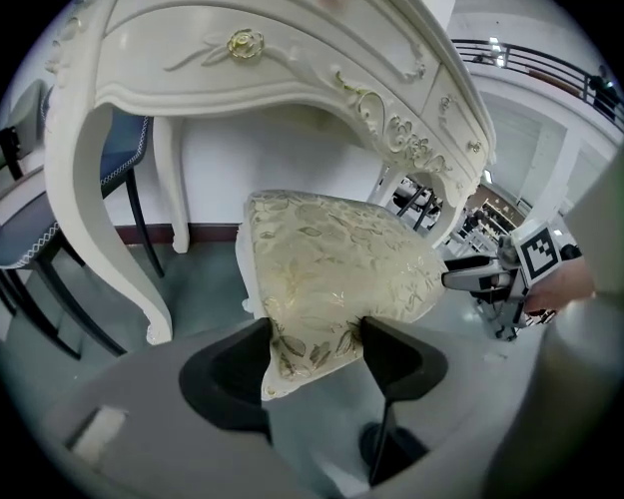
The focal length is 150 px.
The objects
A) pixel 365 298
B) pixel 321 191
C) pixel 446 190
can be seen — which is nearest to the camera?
pixel 365 298

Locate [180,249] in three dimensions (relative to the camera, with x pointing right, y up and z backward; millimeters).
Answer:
(-548, -2, -513)

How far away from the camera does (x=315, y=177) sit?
612mm

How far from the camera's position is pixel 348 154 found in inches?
22.67

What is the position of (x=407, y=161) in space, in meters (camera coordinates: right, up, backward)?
(0.157, 0.146, -0.202)

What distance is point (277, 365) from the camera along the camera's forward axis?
0.071 meters

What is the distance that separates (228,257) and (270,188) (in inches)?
13.62

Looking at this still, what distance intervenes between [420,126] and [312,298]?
0.954 feet

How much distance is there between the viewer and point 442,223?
466mm

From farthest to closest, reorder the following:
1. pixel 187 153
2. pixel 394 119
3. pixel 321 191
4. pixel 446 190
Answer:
pixel 321 191
pixel 187 153
pixel 446 190
pixel 394 119

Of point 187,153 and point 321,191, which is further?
point 321,191

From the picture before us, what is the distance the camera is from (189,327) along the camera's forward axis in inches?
14.49

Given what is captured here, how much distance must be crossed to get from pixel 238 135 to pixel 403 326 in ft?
1.947

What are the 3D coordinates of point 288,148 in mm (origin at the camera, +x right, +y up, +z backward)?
(-87, 367, -483)

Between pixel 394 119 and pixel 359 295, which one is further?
pixel 394 119

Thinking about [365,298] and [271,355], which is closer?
[271,355]

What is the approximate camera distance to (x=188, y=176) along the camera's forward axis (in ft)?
1.342

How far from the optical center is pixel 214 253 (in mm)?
593

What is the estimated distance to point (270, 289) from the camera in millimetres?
96

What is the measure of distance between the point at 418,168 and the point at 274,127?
0.453 metres

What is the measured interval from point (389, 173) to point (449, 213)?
0.347 m

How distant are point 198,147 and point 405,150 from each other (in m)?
0.567

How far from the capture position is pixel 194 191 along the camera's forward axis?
17.93 inches
